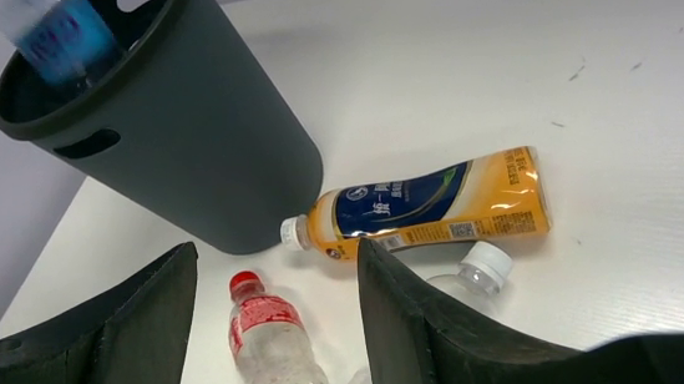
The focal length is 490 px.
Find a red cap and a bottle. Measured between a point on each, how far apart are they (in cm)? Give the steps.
Red cap: pixel (243, 278), depth ≈ 45.3 cm
Bottle: pixel (270, 344), depth ≈ 36.9 cm
Offset across the image ≈ 4.5 cm
Depth offset = 45.3 − 36.9 = 8.4 cm
Straight-line distance = √(offset across the image² + depth offset²) = √(4.5² + 8.4²) = 9.5 cm
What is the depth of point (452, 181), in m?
0.35
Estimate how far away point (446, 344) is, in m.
0.07
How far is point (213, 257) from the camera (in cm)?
52.7
